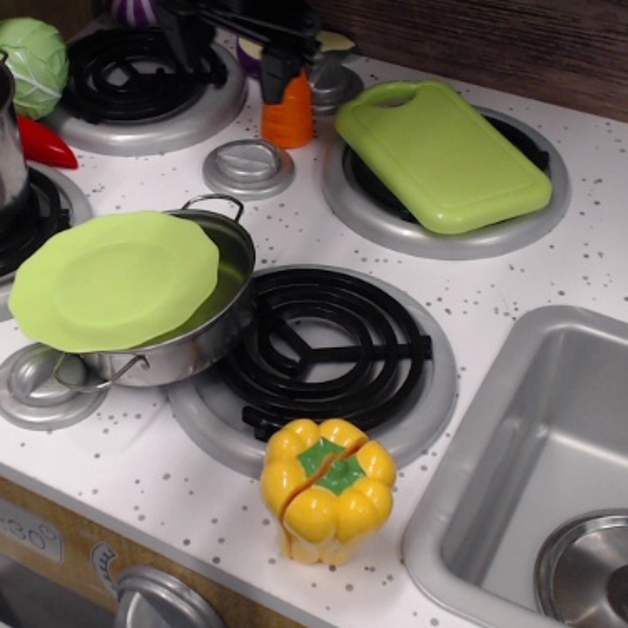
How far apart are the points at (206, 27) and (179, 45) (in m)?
0.026
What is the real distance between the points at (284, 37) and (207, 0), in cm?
4.2
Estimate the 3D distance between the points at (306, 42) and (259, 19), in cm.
2.6
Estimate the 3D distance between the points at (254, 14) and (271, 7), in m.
0.009
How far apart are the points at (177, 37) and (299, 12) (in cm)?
7.7
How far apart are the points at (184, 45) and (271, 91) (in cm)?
5.8
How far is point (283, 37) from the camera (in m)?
0.506
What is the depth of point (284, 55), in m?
0.507
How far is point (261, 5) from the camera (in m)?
0.501
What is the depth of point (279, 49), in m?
0.508
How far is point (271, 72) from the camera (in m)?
0.520
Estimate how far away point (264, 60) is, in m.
0.514
